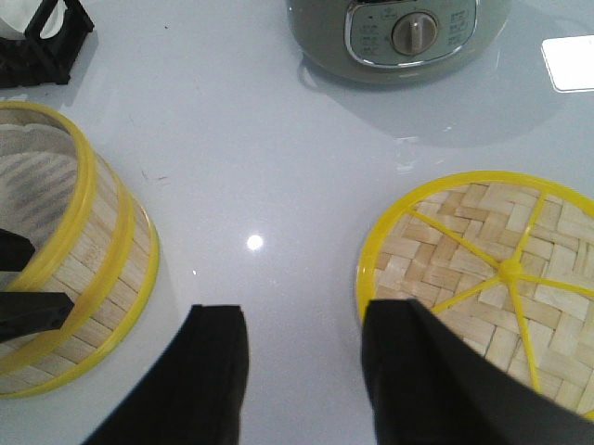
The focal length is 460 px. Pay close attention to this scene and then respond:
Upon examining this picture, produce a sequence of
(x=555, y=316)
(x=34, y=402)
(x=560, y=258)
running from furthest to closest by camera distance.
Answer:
1. (x=34, y=402)
2. (x=560, y=258)
3. (x=555, y=316)

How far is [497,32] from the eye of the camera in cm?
47.6

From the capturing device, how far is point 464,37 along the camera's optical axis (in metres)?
0.437

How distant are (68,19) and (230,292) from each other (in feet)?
1.490

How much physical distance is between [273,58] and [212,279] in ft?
0.971

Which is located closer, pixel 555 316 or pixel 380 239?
pixel 555 316

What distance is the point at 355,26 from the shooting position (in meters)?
0.427

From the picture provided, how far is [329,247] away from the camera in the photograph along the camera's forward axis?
16.32 inches

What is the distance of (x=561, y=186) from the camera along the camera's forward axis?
39.1cm

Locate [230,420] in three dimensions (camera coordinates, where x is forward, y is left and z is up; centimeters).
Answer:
(7.9, 1.1, -3.6)

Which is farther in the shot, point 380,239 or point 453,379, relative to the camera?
point 380,239

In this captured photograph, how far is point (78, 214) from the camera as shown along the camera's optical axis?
318mm

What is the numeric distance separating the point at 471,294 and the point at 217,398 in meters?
0.300

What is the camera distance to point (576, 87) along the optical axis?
0.471 m

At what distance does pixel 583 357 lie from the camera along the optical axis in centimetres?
30.9

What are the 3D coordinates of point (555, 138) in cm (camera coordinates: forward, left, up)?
(44.2, -25.1, 7.0)

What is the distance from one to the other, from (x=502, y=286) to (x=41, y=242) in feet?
1.125

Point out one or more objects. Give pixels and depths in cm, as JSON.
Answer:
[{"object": "woven yellow-rimmed lid", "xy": [482, 269], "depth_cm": 34.3}]
